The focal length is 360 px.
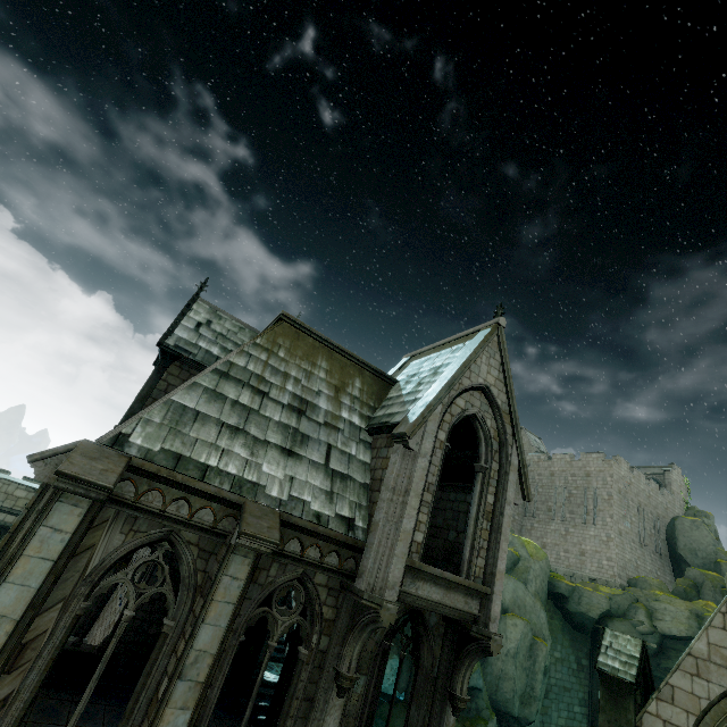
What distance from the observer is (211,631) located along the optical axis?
23.5 ft

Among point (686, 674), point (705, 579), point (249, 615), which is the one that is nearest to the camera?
point (249, 615)

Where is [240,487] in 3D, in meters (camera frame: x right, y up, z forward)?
(-2.84, -2.87, 8.38)

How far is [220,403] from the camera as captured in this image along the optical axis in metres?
9.34

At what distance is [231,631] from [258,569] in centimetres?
122

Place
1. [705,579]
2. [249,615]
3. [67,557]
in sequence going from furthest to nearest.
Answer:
1. [705,579]
2. [249,615]
3. [67,557]

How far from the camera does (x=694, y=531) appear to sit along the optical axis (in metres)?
36.4

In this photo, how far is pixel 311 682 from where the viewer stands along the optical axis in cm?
845

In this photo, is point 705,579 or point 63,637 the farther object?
point 705,579

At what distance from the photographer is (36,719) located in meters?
9.22

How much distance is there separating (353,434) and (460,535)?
4958 mm

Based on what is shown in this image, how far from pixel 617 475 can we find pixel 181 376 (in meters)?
41.2

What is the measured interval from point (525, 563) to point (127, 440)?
31.0m

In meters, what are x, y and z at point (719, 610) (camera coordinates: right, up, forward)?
(9.77, -6.78, 9.98)

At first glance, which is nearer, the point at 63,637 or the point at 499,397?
the point at 63,637

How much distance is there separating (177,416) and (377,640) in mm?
7699

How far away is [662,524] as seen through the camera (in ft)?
128

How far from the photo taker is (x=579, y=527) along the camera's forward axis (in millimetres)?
36062

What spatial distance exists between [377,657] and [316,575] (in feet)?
19.8

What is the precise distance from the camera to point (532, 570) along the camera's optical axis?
28.2m

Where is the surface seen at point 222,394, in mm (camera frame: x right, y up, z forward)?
(-3699, -817, 9508)

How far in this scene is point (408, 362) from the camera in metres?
16.5

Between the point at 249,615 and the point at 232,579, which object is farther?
the point at 249,615
